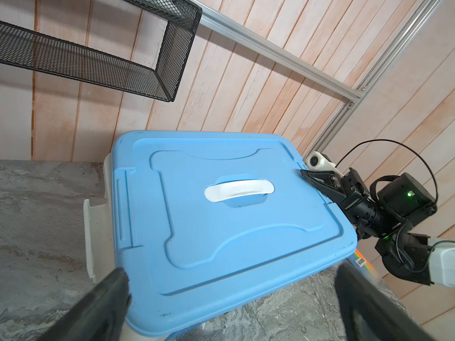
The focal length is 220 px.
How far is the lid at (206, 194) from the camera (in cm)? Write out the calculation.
Real span ~ 23.9 cm
Edges: (179, 131), (251, 300)
Span in the image = sqrt((251 - 179)**2 + (300 - 131)**2) = 184 px
Depth = focal length * real span / span in the image = 220 * 23.9 / 184 = 28.6 cm
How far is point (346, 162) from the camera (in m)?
0.876
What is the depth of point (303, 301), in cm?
49.7
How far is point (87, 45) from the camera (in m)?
0.385
